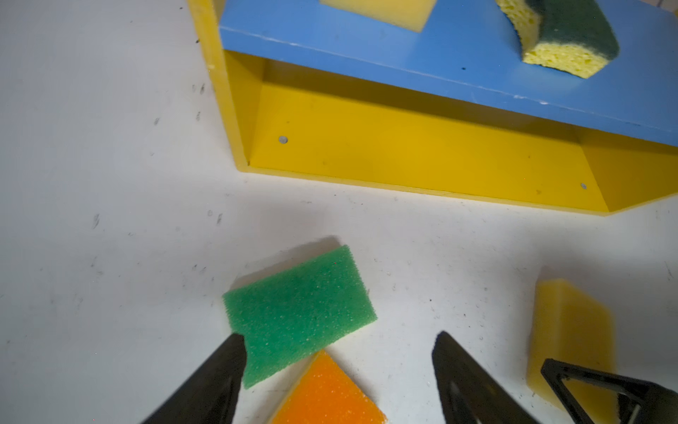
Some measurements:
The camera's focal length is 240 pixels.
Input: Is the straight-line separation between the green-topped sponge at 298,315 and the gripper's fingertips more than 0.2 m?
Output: No.
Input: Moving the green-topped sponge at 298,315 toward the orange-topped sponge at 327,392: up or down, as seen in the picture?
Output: down
